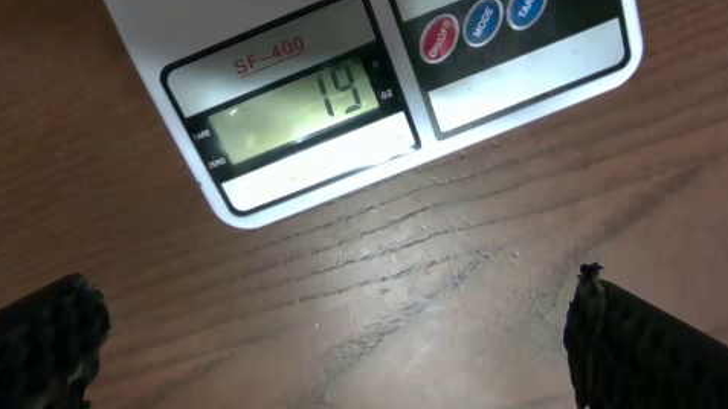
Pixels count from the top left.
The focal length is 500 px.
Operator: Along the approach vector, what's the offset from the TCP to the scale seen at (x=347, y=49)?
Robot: Estimated 77 mm.
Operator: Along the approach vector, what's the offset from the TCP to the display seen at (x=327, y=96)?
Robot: Estimated 75 mm.
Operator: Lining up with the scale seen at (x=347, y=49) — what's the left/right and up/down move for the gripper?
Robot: 3 mm right and 29 mm up in the gripper's frame.
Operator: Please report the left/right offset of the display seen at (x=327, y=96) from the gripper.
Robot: My estimate is 3 mm left.
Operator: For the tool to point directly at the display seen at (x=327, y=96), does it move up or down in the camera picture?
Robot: Go up.
